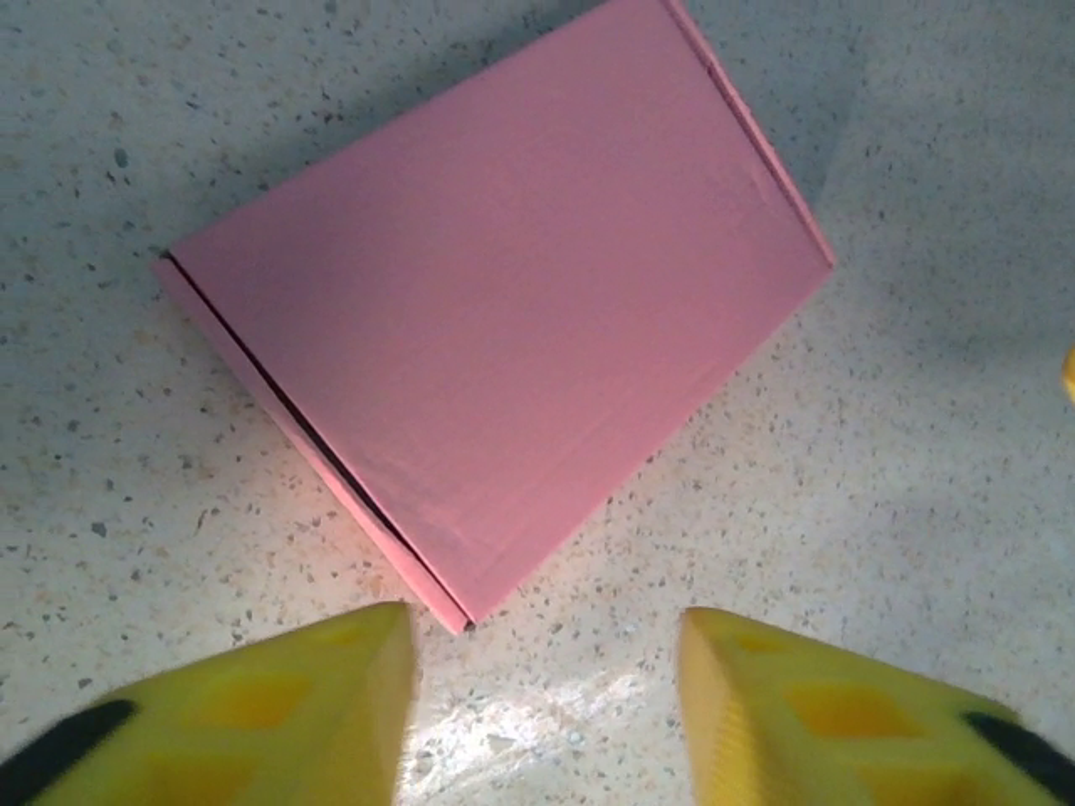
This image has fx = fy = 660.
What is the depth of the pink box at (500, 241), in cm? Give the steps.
Real size ≈ 12.8 cm
Edges: (401, 118), (662, 440)
Apparent size = √((662 - 401)² + (440 - 118)²) = 414 px
Distance = focal length · real size / apparent size = 660 · 12.8 / 414 = 20.4 cm
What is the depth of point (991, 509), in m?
0.327
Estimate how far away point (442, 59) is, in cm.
23.0
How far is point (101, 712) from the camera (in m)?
0.063
